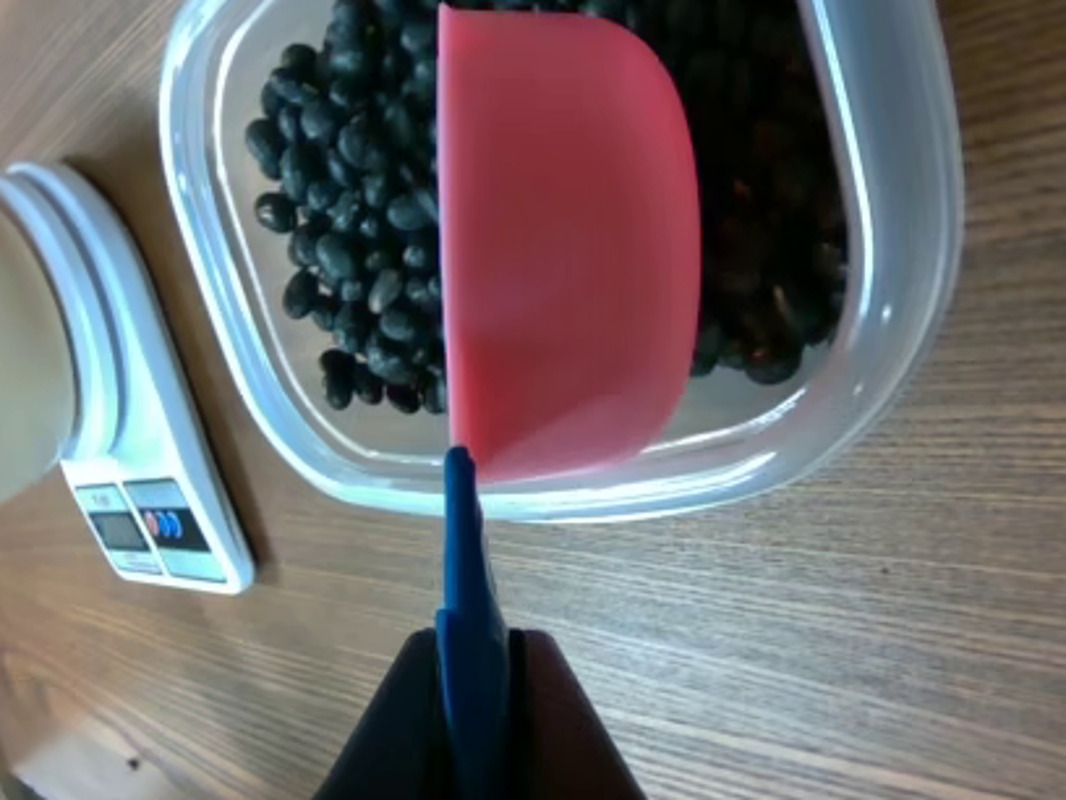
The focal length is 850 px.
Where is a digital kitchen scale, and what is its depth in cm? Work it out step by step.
Location: (137, 464)
Opposite edges: (27, 164), (184, 587)
Size in pixels = √((184 - 27)² + (587 - 164)²) = 451 px
True size ≈ 21.5 cm
Depth = focal length · true size / size in pixels = 850 · 21.5 / 451 = 40.5 cm
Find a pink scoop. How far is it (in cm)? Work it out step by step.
Location: (565, 171)
Opposite edges: (442, 243), (698, 243)
Size in pixels = 698 - 442 = 256 px
True size ≈ 3.6 cm
Depth = focal length · true size / size in pixels = 850 · 3.6 / 256 = 12.0 cm
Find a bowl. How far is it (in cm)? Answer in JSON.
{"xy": [751, 432], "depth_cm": 11.9}
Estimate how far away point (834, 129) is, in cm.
9.9
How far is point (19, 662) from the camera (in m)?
0.813
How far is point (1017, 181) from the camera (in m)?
0.149
